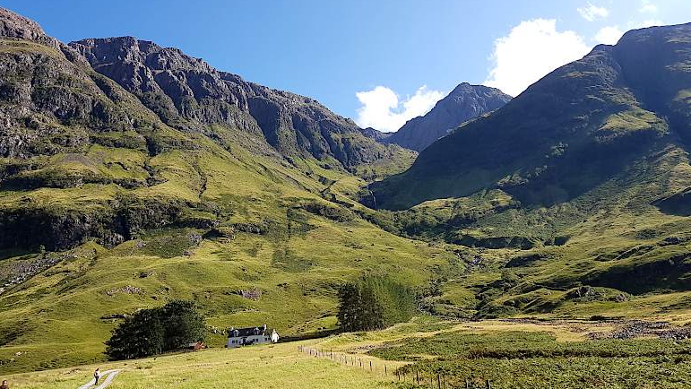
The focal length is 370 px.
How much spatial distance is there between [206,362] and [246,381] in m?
32.4

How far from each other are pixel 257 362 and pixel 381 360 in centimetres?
2088

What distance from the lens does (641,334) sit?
71757 millimetres

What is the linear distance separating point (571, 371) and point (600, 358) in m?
12.0

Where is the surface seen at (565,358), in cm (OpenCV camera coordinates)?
(2992, 2213, 5064)

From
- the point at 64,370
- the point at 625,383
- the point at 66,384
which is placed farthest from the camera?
the point at 64,370

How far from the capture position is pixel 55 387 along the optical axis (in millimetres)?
42679

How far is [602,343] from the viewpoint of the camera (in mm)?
62603

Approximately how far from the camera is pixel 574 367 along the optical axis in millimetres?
42467

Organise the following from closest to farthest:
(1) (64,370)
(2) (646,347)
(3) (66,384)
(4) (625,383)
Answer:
(4) (625,383)
(3) (66,384)
(2) (646,347)
(1) (64,370)

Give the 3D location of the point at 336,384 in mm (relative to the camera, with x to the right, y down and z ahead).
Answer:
(-994, 20696, 40504)

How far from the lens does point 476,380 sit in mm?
38987

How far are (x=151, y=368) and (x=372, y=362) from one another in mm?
37031

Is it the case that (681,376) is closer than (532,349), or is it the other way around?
(681,376)

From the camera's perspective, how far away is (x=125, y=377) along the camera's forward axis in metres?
50.0

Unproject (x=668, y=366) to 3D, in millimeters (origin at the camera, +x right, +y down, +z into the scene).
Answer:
(33550, 17794, 38946)

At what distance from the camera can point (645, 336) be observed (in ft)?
224

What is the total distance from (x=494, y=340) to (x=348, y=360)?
3694cm

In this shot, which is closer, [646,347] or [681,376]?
[681,376]

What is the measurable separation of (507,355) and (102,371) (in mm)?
67394

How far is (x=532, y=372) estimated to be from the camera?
4133cm

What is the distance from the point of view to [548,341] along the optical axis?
70.9 m

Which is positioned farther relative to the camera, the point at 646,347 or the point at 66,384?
the point at 646,347
